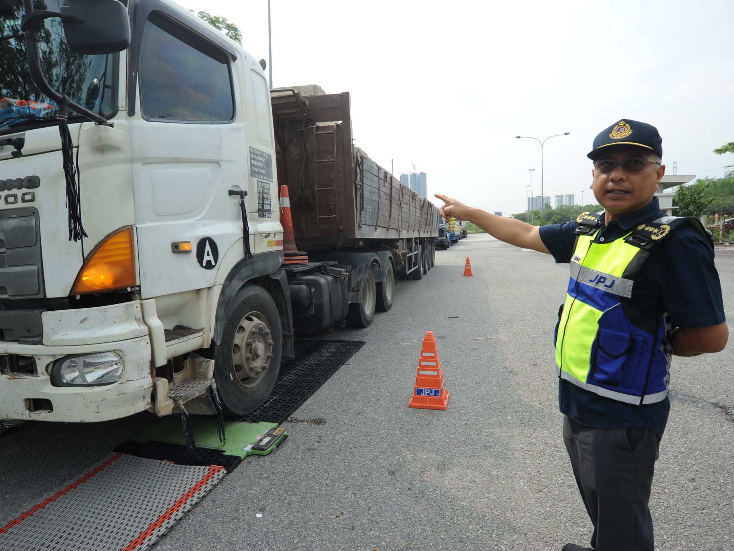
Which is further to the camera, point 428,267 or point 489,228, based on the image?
point 428,267

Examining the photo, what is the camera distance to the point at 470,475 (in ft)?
9.11

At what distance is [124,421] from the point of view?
141 inches

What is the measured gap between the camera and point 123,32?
205 cm

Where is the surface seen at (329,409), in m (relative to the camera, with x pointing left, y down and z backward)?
(0.31, 1.10, -3.81)

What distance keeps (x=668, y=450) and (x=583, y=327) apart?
2.09m

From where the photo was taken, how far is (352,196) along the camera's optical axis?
5.62 m

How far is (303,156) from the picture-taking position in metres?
5.51

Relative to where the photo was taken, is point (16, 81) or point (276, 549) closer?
point (276, 549)

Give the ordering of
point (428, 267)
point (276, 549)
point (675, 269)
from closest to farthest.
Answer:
point (675, 269) → point (276, 549) → point (428, 267)

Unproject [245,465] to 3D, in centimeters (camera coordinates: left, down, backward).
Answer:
(77, 120, -293)

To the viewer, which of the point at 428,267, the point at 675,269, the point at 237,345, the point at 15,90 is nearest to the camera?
the point at 675,269

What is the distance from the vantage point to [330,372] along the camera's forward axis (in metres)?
4.76

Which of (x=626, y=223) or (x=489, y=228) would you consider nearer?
(x=626, y=223)

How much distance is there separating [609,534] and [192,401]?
8.47 ft

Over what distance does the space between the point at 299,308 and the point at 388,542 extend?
9.68 feet

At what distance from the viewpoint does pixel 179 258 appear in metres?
2.75

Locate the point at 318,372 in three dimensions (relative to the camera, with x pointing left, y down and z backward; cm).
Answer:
(50, 100, -479)

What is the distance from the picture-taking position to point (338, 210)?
18.5 feet

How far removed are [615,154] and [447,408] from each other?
266cm

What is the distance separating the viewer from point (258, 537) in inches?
89.6

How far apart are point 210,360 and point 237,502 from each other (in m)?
0.86

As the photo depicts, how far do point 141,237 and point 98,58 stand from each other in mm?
1012
